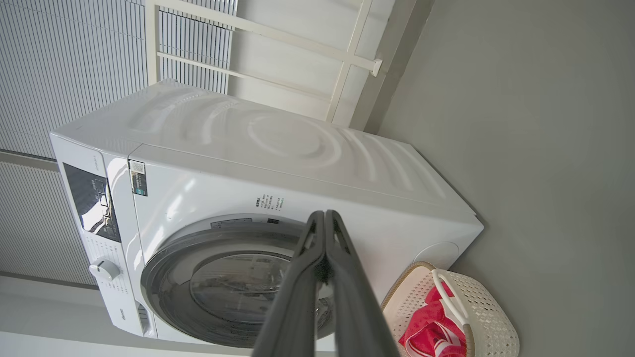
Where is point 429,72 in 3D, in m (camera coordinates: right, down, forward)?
(0.378, -0.344, 0.793)

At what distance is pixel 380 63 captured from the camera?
102.3 cm

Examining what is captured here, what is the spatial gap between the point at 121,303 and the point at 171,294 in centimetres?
18.4

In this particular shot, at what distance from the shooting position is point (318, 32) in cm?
103.2

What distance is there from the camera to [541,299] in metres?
0.367

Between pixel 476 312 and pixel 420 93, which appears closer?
pixel 476 312

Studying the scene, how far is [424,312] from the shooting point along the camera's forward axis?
1.512 feet

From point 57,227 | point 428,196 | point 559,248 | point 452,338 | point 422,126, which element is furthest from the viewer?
point 57,227

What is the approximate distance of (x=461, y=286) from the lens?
16.56 inches

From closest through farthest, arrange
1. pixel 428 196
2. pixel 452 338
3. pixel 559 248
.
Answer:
pixel 559 248, pixel 452 338, pixel 428 196

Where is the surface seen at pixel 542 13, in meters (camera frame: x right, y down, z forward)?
(0.430, -0.310, 0.432)

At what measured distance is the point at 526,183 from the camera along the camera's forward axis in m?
0.425

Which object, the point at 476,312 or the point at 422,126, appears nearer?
the point at 476,312

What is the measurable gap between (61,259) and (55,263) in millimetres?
73

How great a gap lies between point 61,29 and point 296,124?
115.9 centimetres

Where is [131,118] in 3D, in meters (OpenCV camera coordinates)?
(-0.348, -0.111, 0.455)

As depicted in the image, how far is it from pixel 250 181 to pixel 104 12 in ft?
3.777

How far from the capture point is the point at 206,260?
0.454 m

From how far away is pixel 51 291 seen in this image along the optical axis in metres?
1.690

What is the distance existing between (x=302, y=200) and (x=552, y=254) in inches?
15.85

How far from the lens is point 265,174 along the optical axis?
1.392 ft

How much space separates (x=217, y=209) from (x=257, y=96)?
2.796 feet

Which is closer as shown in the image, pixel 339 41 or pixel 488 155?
pixel 488 155
